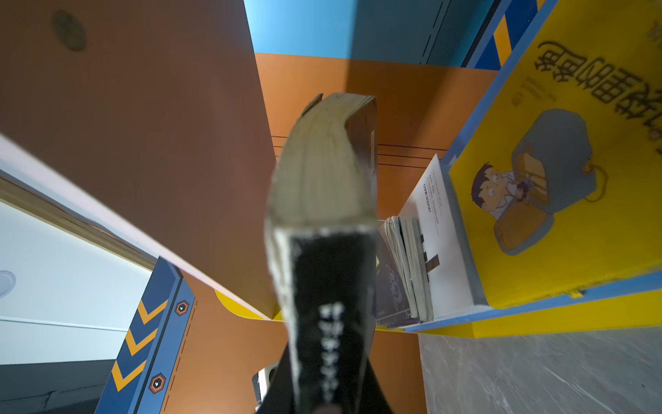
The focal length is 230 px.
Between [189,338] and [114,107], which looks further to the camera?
[189,338]

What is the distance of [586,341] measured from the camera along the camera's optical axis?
0.27m

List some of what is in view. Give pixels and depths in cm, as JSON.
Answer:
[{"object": "yellow book", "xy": [537, 179], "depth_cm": 16.5}]

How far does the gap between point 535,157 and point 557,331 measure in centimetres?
26.0

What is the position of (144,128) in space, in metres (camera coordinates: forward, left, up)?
(0.103, 0.079, 0.030)

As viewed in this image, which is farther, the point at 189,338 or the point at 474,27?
the point at 189,338

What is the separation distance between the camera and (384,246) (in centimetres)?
34.9

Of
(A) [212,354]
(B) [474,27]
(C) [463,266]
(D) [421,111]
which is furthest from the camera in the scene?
(A) [212,354]

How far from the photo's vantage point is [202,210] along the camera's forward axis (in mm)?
156

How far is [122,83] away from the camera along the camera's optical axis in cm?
9.1

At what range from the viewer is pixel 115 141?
9.0 centimetres

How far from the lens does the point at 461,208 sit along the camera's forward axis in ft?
0.83

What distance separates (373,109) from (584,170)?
0.14m

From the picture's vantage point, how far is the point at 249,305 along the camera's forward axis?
0.28 meters

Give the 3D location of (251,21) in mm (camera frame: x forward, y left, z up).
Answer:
(398, 122, 287)

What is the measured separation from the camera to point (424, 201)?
1.065ft

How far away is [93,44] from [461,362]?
666mm

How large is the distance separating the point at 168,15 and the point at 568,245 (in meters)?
0.26
